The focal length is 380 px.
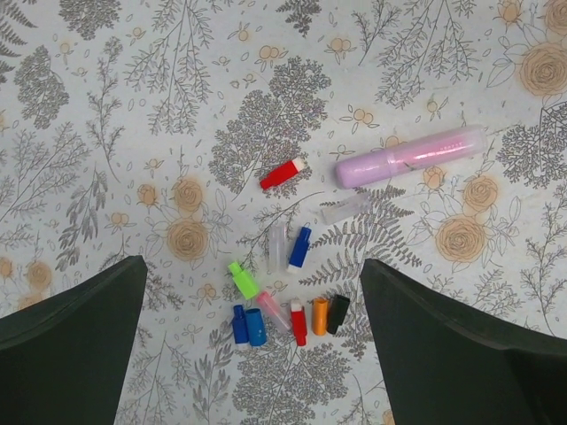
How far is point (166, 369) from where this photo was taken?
0.361 metres

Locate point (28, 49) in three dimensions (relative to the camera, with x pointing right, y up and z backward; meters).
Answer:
(-0.239, 0.154, -0.342)

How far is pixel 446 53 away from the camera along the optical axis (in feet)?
1.030

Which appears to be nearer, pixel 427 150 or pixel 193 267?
pixel 427 150

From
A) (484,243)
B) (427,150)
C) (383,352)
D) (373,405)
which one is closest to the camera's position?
(383,352)

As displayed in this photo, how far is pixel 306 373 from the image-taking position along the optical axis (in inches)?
13.76

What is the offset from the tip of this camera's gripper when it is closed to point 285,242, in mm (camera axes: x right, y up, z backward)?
(13, -6, -191)

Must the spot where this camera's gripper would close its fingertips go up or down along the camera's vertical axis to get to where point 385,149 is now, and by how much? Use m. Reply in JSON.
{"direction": "up", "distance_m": 0.071}

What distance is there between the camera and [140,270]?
142mm

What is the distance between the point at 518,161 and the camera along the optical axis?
318 mm

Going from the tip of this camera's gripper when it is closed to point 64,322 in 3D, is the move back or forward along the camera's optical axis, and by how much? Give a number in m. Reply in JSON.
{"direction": "back", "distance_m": 0.065}

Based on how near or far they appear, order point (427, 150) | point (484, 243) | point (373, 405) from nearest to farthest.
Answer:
point (427, 150) < point (484, 243) < point (373, 405)

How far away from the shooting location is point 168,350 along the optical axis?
1.177 ft

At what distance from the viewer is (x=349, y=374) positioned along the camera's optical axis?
13.64 inches

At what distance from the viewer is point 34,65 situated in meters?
0.343

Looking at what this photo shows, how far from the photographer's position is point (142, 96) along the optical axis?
337mm

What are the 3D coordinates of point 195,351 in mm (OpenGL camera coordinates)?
(-84, -132, -357)

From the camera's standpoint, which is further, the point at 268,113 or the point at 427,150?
the point at 268,113

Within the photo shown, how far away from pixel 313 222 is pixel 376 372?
0.147 m

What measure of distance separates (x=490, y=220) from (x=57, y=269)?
399 millimetres

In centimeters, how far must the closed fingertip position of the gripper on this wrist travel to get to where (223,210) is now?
19.8

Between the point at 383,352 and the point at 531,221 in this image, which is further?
the point at 531,221

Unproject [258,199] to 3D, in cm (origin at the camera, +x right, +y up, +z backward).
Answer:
(-2.3, 1.1, -33.8)

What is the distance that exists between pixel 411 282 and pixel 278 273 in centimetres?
23.0

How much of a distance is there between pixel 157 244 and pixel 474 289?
0.282m

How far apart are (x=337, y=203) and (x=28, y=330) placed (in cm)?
27.3

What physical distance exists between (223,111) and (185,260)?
14.0cm
